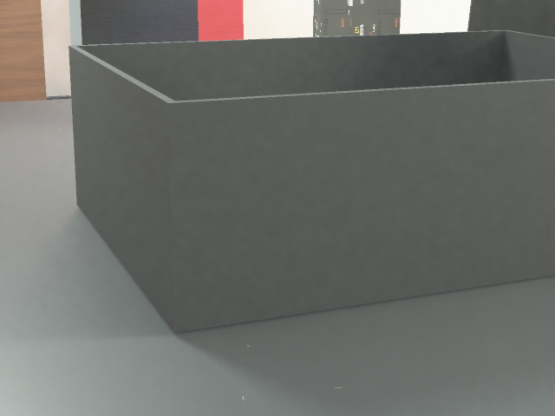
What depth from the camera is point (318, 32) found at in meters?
0.95

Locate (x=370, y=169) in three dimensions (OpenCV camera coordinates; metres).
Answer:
(0.050, -0.021, 0.512)

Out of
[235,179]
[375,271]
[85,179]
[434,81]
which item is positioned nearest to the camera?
[235,179]

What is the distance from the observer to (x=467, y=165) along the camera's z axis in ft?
1.76

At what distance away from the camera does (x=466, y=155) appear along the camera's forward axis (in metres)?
0.53

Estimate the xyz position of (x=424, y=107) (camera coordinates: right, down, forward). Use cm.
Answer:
(8.0, -5.5, 51.5)

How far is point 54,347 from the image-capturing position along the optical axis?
0.48 m

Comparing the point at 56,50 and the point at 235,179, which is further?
the point at 56,50

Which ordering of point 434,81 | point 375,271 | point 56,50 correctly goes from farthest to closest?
1. point 56,50
2. point 434,81
3. point 375,271

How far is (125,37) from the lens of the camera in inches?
82.09

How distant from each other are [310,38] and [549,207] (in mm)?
269

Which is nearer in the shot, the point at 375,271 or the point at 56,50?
the point at 375,271

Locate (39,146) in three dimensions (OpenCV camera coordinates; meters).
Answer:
(-0.231, -0.059, 0.924)

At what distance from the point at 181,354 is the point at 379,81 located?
0.39 metres

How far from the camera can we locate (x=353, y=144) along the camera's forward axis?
0.50 metres

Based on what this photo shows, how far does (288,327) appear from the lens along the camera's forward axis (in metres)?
0.51

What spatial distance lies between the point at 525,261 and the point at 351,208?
12.6 centimetres

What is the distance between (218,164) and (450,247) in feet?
0.50

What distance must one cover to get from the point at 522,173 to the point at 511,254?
0.05 meters

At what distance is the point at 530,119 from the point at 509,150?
2.1cm

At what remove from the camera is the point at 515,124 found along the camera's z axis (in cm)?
54.1

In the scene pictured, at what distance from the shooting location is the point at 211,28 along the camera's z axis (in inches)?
112.90
